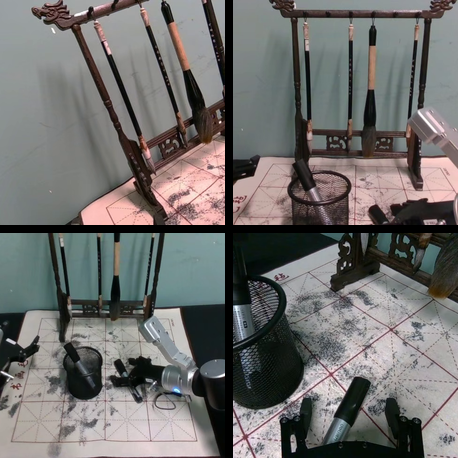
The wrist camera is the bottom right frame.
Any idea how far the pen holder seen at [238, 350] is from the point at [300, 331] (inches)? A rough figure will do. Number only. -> 5
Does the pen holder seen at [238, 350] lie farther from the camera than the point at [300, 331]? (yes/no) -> No
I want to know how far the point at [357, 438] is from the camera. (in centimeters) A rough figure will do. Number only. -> 17
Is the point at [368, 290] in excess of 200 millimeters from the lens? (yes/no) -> Yes
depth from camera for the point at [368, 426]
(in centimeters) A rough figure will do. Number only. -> 17
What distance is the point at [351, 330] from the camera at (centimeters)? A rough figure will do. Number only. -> 25
